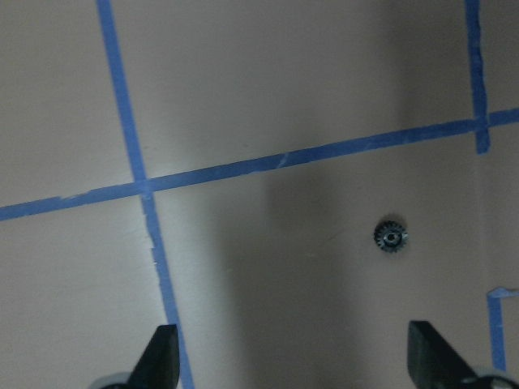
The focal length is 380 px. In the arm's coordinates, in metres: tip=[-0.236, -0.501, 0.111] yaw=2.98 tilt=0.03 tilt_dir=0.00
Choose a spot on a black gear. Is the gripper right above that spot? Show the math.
Black gear: pixel (390, 235)
Going straight down, the gripper lands at: (284, 253)
Gap right in the image ≈ 0.078 m
Gap up in the image ≈ 0.014 m
Image right, in the arm's axes = (cos(yaw), sin(yaw)) = (cos(2.98), sin(2.98)) = (-0.987, 0.161)
Image up, in the arm's axes = (-sin(yaw), cos(yaw)) = (-0.161, -0.987)
Move = gap right × image right + gap up × image up = 0.078 × (-0.987, 0.161) + 0.014 × (-0.161, -0.987) = (-0.079, -0.001) m
New position = tip + move = (-0.236, -0.501) + (-0.079, -0.001) = (-0.315, -0.502) m
Distance to move = √((-0.079)² + (-0.001)²) = 0.079 m
Lined up (within 0.02 m)? 0.079 ≥ 0.02, so no
